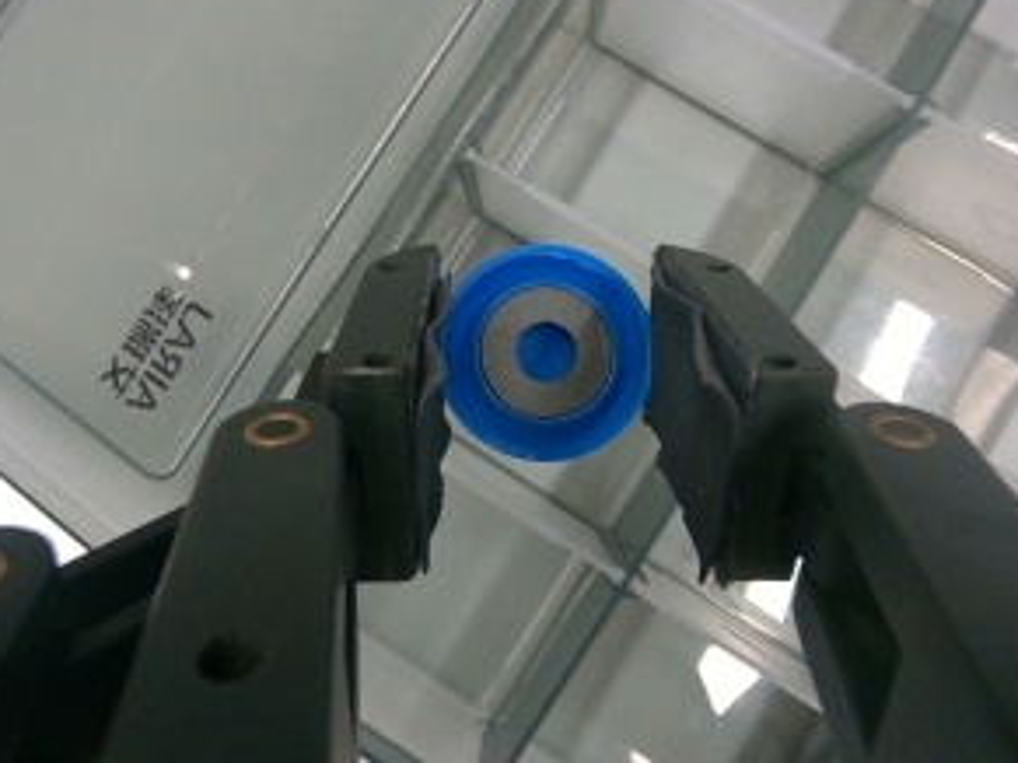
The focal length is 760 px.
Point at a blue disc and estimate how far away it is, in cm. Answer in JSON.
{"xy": [543, 344], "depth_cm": 9.6}
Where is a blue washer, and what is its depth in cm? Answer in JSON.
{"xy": [540, 264], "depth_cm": 9.5}
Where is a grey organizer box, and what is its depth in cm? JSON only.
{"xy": [148, 120], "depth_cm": 18.1}
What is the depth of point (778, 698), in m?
0.165
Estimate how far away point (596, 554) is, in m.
0.151
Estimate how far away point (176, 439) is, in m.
0.169
